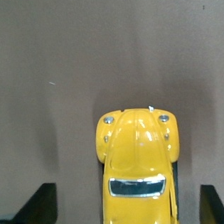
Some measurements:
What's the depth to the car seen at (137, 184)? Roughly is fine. 14cm
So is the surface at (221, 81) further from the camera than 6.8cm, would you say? Yes
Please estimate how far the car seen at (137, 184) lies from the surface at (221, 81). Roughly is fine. 8cm
